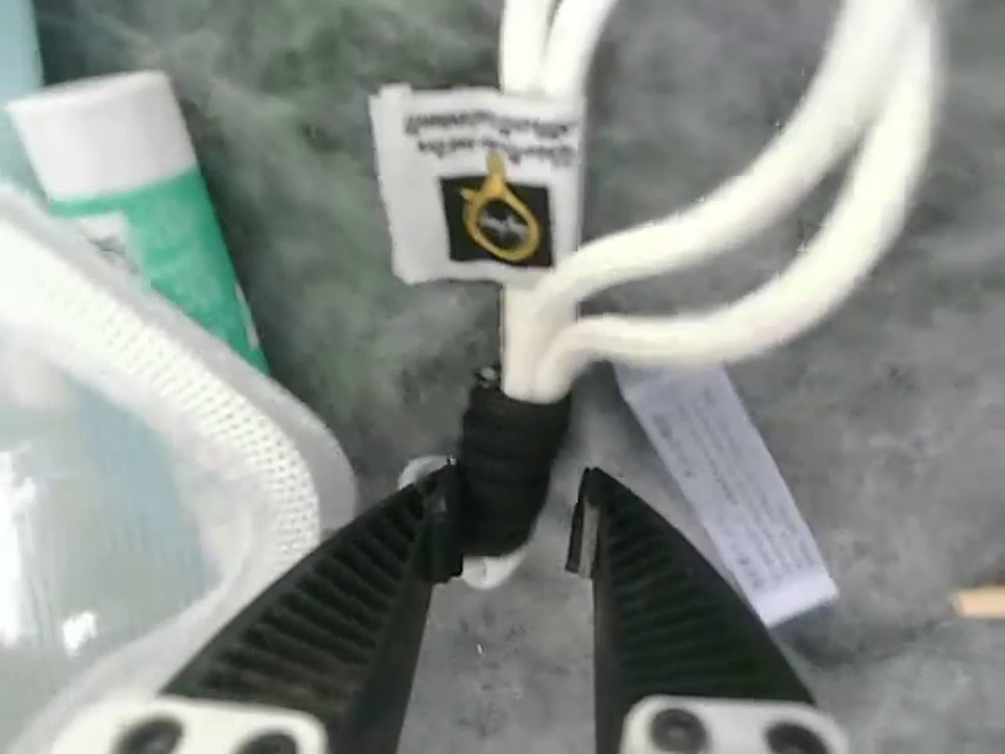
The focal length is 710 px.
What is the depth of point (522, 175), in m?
0.111
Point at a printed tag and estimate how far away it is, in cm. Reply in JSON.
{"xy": [479, 179], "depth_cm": 11.2}
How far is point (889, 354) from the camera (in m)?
0.126
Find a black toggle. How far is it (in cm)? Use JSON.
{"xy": [506, 432], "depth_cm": 11.6}
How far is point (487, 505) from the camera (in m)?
0.123
